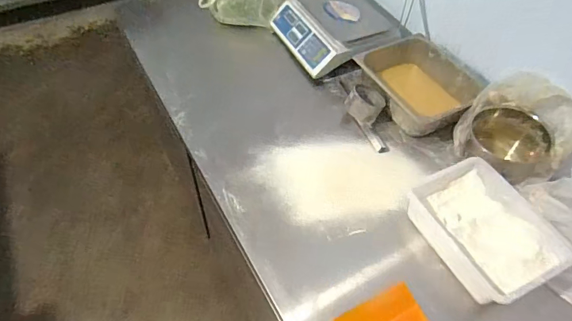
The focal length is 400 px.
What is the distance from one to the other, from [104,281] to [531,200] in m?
1.64

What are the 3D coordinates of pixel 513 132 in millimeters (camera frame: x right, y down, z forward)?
(609, -70, 1085)

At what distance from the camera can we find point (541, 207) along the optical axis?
96.0cm

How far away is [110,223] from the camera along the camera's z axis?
6.247 feet

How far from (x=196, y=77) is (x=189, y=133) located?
0.861 ft

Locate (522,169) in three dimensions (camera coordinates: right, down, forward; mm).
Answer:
(625, 27, 1063)

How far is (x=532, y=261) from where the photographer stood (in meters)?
0.84

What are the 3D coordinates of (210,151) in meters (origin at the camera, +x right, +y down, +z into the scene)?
(-0.208, -0.022, 1.092)

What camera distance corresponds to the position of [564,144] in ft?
3.16

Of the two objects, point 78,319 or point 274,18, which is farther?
point 78,319

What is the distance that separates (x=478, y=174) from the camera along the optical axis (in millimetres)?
993

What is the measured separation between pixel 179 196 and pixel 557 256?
59.20 inches

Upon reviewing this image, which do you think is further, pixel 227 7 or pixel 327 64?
pixel 227 7

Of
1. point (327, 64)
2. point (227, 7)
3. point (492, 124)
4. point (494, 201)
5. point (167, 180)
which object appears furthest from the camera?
point (167, 180)

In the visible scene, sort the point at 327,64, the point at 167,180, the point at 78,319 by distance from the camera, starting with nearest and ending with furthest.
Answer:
the point at 327,64
the point at 78,319
the point at 167,180

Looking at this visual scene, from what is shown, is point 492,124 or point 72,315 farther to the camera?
point 72,315

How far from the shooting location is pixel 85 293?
5.412ft

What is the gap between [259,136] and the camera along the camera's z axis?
115.0 centimetres

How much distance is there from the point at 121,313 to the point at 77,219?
0.60 meters

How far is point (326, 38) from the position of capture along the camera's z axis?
129.1cm

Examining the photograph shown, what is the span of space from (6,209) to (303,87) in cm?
156.1

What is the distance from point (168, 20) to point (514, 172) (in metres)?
1.20

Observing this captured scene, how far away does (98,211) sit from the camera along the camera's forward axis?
196.2 cm
